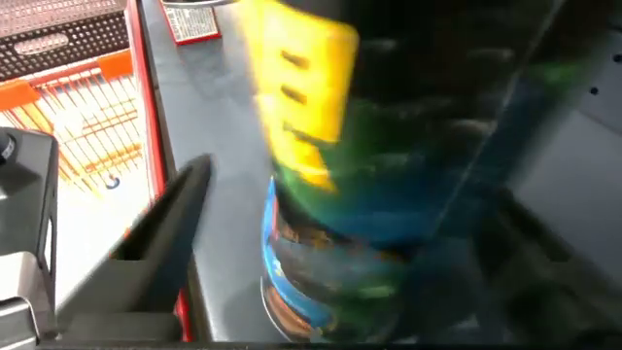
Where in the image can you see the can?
(329, 244)

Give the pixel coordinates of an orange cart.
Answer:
[68, 107]

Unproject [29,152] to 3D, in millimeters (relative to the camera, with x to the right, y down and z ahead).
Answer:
(-357, -30, 407)

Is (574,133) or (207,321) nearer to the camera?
(207,321)

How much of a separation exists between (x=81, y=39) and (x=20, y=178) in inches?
12.19

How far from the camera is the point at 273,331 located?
0.148m

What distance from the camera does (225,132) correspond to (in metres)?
0.248

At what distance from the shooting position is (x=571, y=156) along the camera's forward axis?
0.710 ft

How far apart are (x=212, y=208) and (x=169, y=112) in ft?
0.381

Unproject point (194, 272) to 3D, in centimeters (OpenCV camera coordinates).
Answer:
(-6.0, 5.2, 16.9)

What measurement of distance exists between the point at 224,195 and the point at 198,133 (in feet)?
0.231

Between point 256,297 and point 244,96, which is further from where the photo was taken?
point 244,96

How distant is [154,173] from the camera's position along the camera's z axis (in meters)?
0.221

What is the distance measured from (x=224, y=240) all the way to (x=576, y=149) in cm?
24.3

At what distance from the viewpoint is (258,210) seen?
0.644ft

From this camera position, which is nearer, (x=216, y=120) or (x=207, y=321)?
(x=207, y=321)

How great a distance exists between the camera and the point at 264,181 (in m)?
0.213

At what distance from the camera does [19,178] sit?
0.380 metres

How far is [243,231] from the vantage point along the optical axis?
18.6cm
